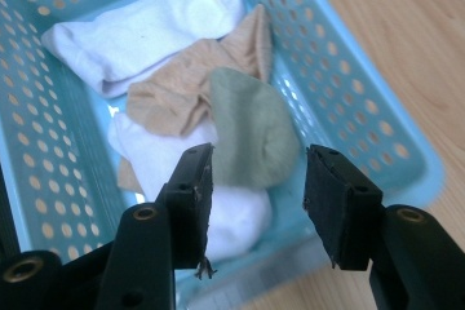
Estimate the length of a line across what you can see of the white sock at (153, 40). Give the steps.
Real size ≈ 16.0 cm
Edge pixels: (67, 65), (241, 15)
Size in the image = √((241 - 67)² + (65 - 15)²) = 181 px
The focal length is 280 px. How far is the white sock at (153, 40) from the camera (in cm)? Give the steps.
Distance = focal length · real size / size in the image = 280 · 16.0 / 181 = 24.8 cm
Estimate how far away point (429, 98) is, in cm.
23.8
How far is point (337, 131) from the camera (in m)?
0.213
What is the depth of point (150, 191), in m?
0.201
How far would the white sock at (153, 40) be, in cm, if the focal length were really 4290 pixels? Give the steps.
Distance = focal length · real size / size in the image = 4290 · 16.0 / 181 = 379.2 cm
